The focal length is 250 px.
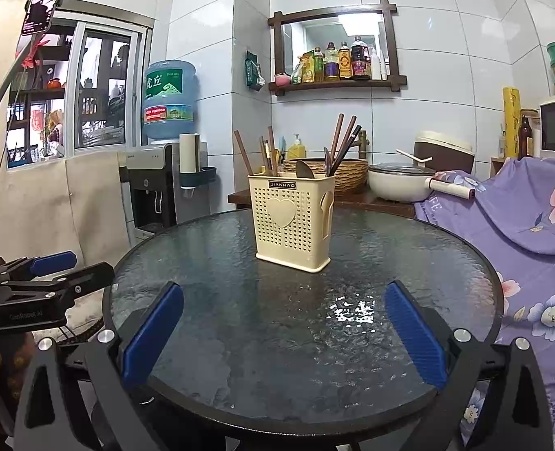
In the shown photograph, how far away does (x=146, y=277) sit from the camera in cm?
40.5

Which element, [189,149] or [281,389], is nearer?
[281,389]

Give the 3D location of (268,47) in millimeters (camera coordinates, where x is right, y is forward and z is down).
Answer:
(-64, 1263, -1088)

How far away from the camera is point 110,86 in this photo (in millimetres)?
983

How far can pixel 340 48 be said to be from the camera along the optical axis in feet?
3.506

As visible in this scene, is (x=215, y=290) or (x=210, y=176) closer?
(x=215, y=290)

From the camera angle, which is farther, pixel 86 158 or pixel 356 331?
pixel 86 158

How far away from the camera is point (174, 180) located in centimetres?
103.2

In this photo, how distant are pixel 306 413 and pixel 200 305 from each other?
21.4cm

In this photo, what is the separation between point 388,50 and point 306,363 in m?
1.424

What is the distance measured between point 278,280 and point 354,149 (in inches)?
42.55

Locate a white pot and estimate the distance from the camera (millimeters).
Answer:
[398, 180], 821 millimeters

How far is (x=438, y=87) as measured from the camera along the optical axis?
0.971 m

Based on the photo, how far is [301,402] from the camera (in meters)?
0.181

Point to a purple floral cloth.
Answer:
(547, 224)

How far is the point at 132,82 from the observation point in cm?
104.5

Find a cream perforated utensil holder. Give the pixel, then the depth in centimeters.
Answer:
(292, 221), 40.9 centimeters

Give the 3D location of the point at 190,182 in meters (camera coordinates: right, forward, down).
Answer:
(-0.375, 1.030, -0.180)

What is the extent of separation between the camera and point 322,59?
113.4 cm

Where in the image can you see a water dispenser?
(152,188)

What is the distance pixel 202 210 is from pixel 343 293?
3.373ft

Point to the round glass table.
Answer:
[385,255]
